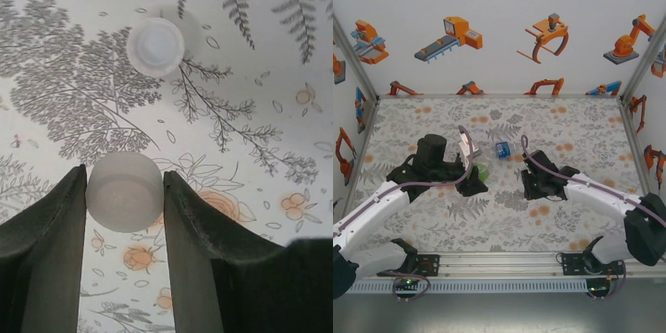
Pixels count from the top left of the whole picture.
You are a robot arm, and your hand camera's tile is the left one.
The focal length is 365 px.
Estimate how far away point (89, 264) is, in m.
0.254
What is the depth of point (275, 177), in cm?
21.7
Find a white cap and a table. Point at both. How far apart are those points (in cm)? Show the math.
White cap: at (124, 198), depth ≈ 14.0 cm
Table: at (314, 187), depth ≈ 21.5 cm
Gap in the image plane ≈ 11.2 cm
Depth gap = 21.5 - 14.0 = 7.5 cm
Total distance = sqrt(gap in the image plane^2 + depth gap^2) = sqrt(11.2^2 + 7.5^2) = 13.5 cm
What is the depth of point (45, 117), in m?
0.229
